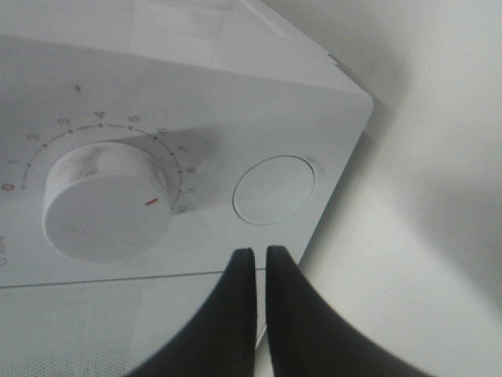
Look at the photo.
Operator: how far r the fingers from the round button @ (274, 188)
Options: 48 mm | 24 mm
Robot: 48 mm
